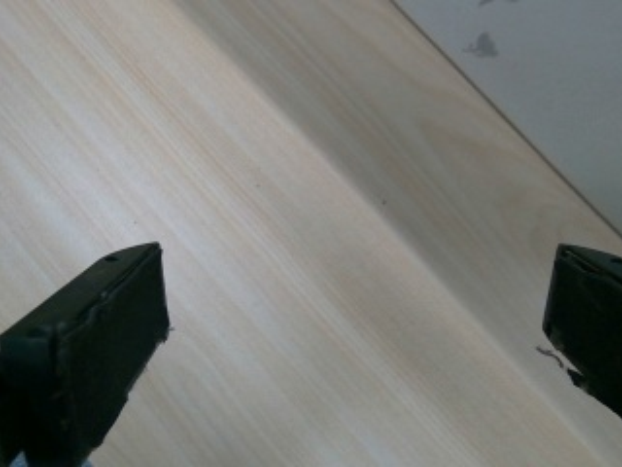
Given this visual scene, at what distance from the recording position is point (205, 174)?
0.22 metres

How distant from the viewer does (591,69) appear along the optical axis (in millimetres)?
151

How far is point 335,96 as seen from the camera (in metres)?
0.22

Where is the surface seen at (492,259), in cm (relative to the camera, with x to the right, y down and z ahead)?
(9.2, 1.3, 21.2)

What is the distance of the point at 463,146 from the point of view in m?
0.22

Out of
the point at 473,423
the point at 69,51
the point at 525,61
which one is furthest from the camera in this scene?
the point at 69,51

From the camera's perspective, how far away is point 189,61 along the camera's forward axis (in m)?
0.23

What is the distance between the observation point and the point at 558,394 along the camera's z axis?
0.21 m

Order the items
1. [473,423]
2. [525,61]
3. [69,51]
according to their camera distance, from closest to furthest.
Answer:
[525,61], [473,423], [69,51]

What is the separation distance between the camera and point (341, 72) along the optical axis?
8.78 inches

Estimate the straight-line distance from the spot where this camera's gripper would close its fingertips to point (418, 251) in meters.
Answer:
0.11

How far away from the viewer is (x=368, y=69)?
0.22 m

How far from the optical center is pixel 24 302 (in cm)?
21.8

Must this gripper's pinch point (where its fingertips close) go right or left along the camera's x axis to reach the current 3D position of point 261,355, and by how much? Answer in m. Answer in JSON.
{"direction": "left", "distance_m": 0.035}

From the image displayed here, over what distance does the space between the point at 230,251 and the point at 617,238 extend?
0.644 feet

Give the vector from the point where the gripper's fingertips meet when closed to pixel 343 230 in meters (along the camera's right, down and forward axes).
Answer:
(0.006, -0.008, 0.104)

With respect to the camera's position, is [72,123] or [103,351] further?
[72,123]

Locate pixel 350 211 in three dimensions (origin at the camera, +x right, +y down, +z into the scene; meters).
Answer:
(0.020, -0.011, 0.217)

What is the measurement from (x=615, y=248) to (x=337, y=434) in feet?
0.55

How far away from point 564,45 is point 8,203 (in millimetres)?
267

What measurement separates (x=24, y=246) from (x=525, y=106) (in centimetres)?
25.9

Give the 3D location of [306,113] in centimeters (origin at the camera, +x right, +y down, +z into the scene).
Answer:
(-0.2, -6.3, 22.2)

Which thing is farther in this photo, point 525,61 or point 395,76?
point 395,76

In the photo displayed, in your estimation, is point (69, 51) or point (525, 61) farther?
point (69, 51)

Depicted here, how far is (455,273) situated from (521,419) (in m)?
0.08

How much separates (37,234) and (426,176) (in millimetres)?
204

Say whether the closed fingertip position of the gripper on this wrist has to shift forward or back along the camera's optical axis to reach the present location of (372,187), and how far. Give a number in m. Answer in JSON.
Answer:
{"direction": "forward", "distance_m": 0.105}
